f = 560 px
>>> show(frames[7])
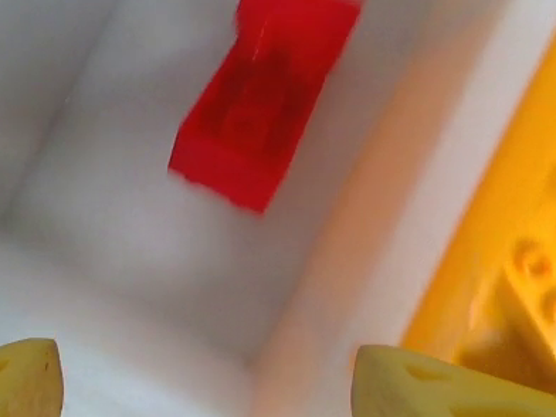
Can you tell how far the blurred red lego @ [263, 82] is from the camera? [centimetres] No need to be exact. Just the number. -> 16
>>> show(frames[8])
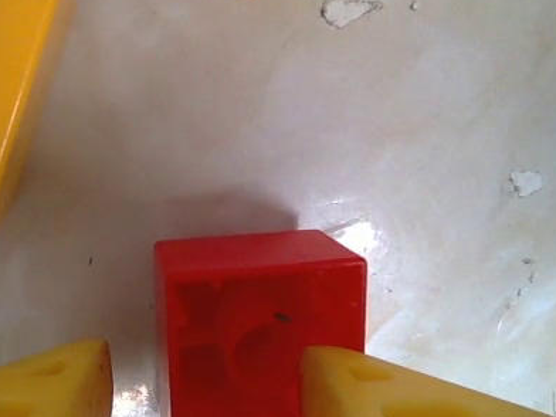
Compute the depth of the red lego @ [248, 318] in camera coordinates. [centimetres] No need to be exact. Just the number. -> 9
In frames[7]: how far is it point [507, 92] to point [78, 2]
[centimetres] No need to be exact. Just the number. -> 12
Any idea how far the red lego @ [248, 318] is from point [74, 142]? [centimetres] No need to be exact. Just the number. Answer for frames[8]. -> 4
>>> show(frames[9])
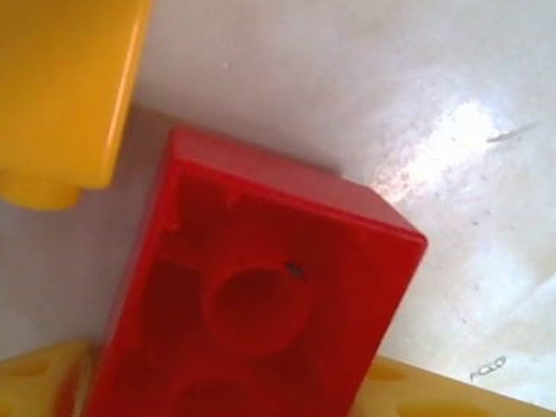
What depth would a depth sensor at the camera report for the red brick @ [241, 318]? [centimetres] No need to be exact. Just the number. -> 7
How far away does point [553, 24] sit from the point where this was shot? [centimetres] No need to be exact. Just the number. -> 9
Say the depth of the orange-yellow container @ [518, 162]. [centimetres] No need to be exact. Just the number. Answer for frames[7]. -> 11
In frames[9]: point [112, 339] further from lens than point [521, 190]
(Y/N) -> N
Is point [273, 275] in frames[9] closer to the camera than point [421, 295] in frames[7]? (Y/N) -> Y
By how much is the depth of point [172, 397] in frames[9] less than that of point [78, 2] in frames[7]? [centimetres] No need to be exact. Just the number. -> 9
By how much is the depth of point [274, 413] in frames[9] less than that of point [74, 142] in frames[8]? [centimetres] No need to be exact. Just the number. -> 2
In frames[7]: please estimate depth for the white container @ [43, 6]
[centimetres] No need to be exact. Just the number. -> 14
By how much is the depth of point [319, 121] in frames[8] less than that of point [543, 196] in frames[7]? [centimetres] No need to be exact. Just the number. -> 7
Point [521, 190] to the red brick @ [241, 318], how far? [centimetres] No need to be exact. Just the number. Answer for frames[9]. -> 5
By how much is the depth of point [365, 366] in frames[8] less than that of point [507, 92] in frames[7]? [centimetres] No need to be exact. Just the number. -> 3
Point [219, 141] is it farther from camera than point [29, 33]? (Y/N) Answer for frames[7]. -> Y
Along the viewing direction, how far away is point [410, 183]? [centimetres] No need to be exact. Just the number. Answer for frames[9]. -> 9
